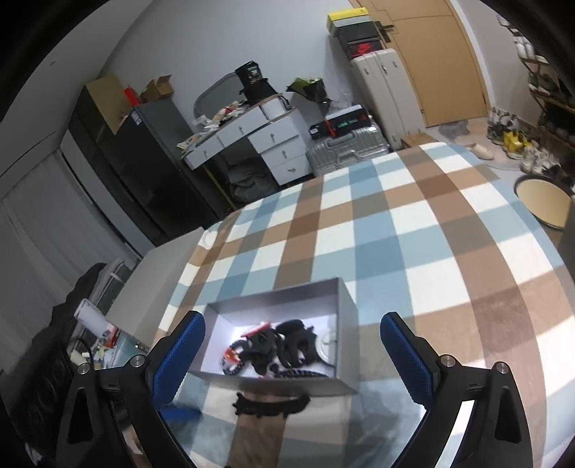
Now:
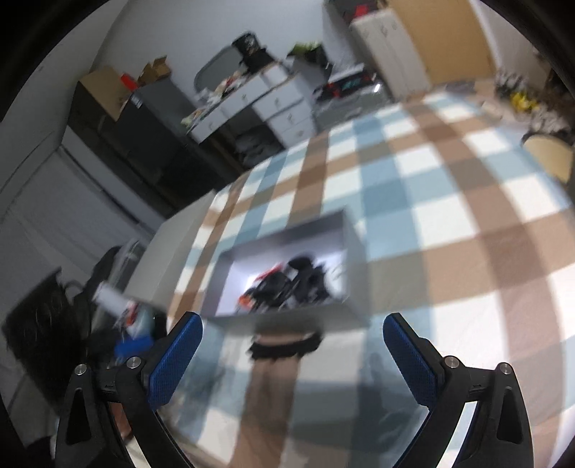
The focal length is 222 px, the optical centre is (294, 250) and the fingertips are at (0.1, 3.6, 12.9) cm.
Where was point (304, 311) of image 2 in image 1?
[294, 383]
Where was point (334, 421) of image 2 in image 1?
out of view
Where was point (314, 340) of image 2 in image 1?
[301, 402]
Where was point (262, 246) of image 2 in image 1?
[251, 303]
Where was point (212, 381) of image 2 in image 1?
[195, 431]
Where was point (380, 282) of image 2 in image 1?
[370, 348]
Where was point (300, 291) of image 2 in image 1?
[289, 352]
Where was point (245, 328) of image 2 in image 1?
[230, 382]
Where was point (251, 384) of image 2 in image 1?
[236, 438]
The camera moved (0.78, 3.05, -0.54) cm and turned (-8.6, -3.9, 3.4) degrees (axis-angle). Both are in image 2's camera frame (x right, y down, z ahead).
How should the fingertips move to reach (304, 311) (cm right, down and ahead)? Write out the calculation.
Match in image 1: (294, 383)
Lens distortion: too large to triangulate
Depth ≈ 16.8 cm
Right of the camera ≈ 0.8 cm
Down from the camera ≈ 4.8 cm
Offset = (right, down, depth) − fingertips = (0.8, 4.8, 16.8) − (0.1, 3.6, 12.9) = (0.7, 1.2, 3.9) cm
Is that point where the fingertips would close? no
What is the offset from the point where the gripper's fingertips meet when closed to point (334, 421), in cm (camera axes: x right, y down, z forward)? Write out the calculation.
Match in image 1: out of view, so can't triangulate
Depth ≈ 14.7 cm
Right of the camera ≈ 3.4 cm
Down from the camera ≈ 14.7 cm
Offset = (right, down, depth) − fingertips = (3.4, 14.7, 14.7) − (0.1, 3.6, 12.9) = (3.3, 11.1, 1.8) cm
Is that point where the fingertips would close? no
